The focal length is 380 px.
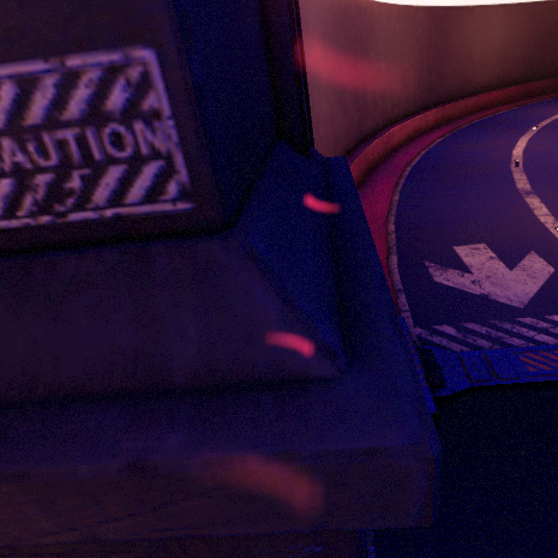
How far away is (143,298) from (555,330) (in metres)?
8.36

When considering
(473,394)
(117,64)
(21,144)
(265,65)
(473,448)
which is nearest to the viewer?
(117,64)

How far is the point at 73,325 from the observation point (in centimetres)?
170

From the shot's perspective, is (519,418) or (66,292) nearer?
(66,292)

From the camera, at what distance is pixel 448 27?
26.0 metres

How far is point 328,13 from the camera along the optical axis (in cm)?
1361

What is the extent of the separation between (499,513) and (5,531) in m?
5.34

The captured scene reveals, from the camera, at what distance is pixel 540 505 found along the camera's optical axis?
473 centimetres

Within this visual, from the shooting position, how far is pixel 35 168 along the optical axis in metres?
1.62

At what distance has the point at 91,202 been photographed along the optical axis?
167 centimetres

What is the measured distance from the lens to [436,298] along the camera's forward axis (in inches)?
351

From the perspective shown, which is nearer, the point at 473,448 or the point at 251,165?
the point at 251,165

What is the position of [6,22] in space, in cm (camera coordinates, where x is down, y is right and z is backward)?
(-89, -93, -137)

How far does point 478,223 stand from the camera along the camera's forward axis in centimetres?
1210

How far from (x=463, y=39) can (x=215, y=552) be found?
35.4 meters

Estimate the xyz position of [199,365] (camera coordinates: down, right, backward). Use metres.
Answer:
(0.34, -0.31, -1.58)

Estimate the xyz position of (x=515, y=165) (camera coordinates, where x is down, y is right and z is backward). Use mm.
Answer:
(-5329, 11031, -16861)

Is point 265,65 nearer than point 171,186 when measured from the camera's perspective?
No

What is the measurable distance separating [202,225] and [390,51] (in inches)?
955

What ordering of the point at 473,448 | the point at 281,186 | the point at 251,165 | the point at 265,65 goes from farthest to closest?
the point at 473,448, the point at 265,65, the point at 281,186, the point at 251,165

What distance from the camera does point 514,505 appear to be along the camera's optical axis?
4.79 m

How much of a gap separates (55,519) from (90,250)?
1.06 meters

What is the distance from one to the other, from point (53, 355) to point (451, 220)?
43.2 feet
